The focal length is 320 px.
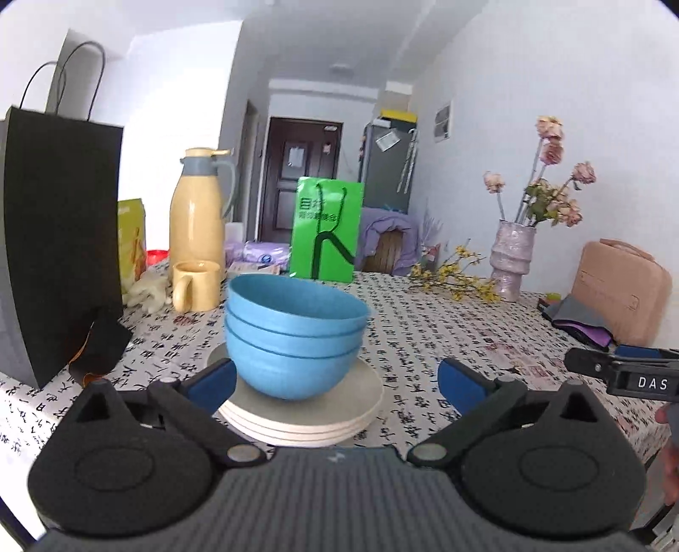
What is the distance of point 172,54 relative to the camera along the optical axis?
230.1 cm

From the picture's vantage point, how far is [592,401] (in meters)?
0.066

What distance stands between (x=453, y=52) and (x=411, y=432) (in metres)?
2.975

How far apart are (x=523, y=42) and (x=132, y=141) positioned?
11.269 ft

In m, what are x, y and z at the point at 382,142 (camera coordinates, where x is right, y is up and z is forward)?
(0.484, 1.533, 3.189)

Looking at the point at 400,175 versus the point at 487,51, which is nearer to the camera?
the point at 487,51

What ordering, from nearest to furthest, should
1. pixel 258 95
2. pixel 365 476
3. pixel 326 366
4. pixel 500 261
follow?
1. pixel 365 476
2. pixel 326 366
3. pixel 500 261
4. pixel 258 95

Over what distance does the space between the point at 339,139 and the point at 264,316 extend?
16.876 ft

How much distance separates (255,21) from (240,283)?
3.371 m

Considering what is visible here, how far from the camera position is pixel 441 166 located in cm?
245.5

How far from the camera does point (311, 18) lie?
225.3 centimetres

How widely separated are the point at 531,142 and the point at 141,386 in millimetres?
1690

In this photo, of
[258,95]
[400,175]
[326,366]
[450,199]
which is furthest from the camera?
[258,95]

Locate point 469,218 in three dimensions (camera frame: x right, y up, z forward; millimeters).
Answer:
(865, 429, 1934)

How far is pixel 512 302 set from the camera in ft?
2.868

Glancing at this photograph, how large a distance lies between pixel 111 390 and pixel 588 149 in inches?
53.73

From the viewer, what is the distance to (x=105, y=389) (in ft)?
0.240

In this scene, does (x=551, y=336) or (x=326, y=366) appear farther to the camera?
(x=551, y=336)

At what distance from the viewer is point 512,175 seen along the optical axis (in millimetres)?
1420

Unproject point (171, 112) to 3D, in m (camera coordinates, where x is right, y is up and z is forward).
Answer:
(-1.650, 1.691, 2.500)

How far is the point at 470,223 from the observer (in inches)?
75.77

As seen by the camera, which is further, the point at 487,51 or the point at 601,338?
the point at 487,51

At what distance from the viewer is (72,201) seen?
0.981 feet
